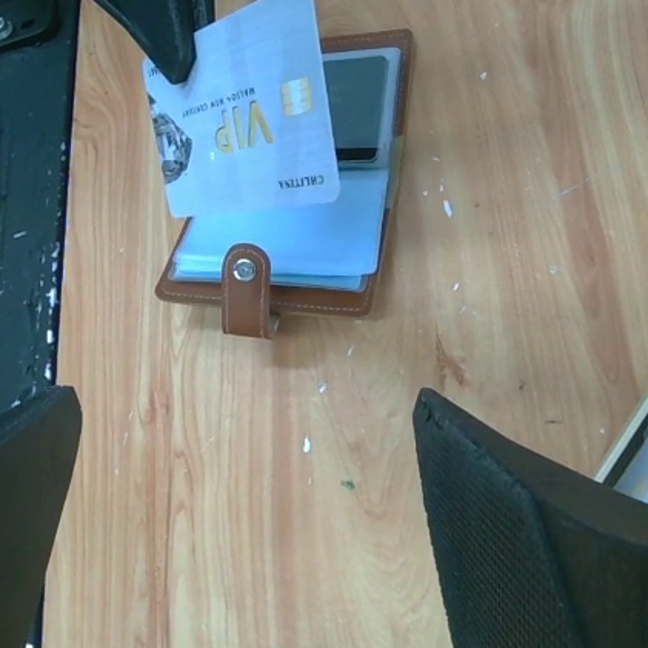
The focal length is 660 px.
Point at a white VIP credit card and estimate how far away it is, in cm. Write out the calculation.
Position in the image: (240, 120)
Edge pixels: (226, 17), (253, 208)
Apparent span = √((253 − 226)² + (208 − 17)²) = 193 px
Real span ≈ 5.3 cm
Distance from the camera = focal length × real span ÷ apparent span = 660 × 5.3 ÷ 193 = 18.1 cm
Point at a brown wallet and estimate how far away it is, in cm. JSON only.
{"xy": [250, 297], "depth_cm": 27.9}
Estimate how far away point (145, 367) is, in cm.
33.8
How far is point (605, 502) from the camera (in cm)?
8.4
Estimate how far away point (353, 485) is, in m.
0.285
